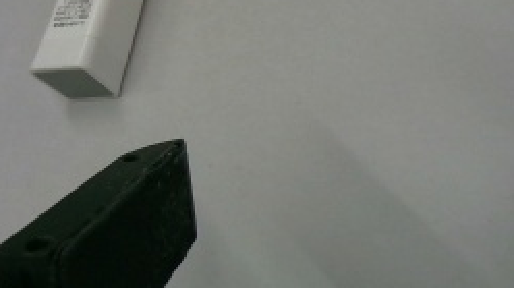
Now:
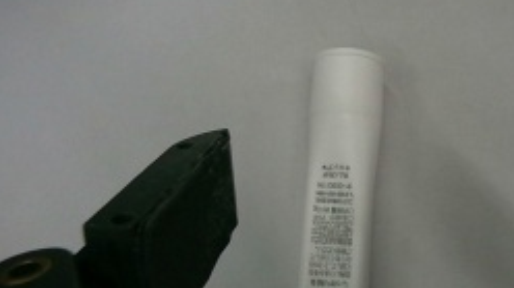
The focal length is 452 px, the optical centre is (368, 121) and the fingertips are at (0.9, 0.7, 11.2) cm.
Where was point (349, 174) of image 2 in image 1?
out of view
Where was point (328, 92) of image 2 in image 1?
out of view
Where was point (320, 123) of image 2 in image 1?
out of view
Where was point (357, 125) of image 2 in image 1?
out of view
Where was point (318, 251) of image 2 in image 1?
[65, 4]
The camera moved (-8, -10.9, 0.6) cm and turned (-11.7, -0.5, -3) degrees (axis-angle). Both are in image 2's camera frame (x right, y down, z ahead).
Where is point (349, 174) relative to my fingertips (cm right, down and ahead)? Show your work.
Same point in image 1: out of view, so can't triangulate
Estimated depth ≈ 13.4 cm
Right of the camera = (x − centre x) × depth ÷ focal length = (349 − 368) × 13.4 ÷ 452 = -0.6 cm
Down from the camera = (y − centre y) × depth ÷ focal length = (174 − 121) × 13.4 ÷ 452 = 1.6 cm
Offset = (right, down, depth) − fingertips = (-0.6, 1.6, 13.4) − (0.9, 0.7, 11.2) = (-1.5, 0.9, 2.2) cm
Is that point where the fingertips would close? no
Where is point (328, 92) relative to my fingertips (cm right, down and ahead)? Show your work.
Same point in image 1: out of view, so can't triangulate
Estimated depth ≈ 14.1 cm
Right of the camera = (x − centre x) × depth ÷ focal length = (328 − 368) × 14.1 ÷ 452 = -1.2 cm
Down from the camera = (y − centre y) × depth ÷ focal length = (92 − 121) × 14.1 ÷ 452 = -0.9 cm
Offset = (right, down, depth) − fingertips = (-1.2, -0.9, 14.1) − (0.9, 0.7, 11.2) = (-2.1, -1.6, 2.9) cm
Is that point where the fingertips would close? no
